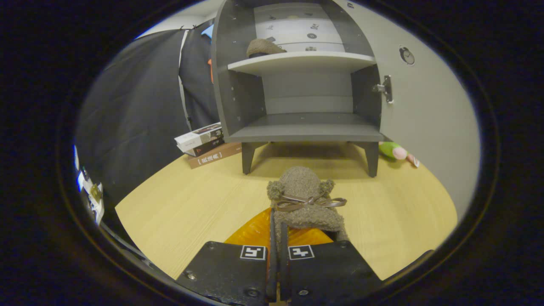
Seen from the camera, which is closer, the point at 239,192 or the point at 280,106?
the point at 239,192

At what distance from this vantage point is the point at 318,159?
1.382 ft

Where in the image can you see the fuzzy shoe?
[304, 199]

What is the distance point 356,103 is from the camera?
0.37 m

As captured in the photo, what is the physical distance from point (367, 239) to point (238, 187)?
319 millimetres

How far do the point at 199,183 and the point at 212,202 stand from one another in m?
0.11

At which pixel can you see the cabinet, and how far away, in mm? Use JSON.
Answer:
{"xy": [304, 85], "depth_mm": 418}

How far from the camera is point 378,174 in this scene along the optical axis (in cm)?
30.4

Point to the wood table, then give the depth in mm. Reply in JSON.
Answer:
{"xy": [178, 204], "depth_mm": 262}

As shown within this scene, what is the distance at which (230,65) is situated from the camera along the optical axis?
25.1 centimetres

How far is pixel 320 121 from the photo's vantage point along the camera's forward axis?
1.106 ft

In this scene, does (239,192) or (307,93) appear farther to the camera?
(307,93)

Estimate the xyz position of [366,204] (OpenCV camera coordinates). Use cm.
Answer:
(19.0, 11.9, 22.3)

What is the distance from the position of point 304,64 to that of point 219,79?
22.3 centimetres

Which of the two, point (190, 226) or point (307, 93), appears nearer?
point (190, 226)

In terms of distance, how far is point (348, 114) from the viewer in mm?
396

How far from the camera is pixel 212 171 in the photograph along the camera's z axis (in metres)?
0.41

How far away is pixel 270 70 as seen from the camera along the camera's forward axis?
0.35 meters

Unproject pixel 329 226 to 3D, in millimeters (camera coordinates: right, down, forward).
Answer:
(45, 70, 95)

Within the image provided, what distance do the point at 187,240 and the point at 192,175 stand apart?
0.28 m
